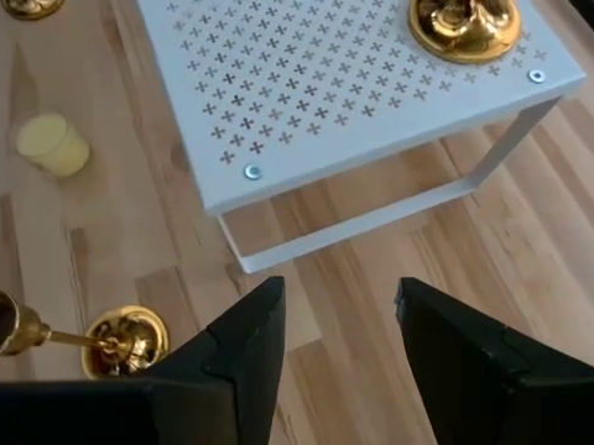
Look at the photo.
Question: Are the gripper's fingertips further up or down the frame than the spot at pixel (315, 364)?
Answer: In the frame, the gripper's fingertips appear further up.

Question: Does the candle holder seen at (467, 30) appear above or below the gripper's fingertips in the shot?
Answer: The candle holder seen at (467, 30) appears above the gripper's fingertips in the shot.

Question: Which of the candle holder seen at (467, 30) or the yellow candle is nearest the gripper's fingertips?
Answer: The nearer one: the candle holder.

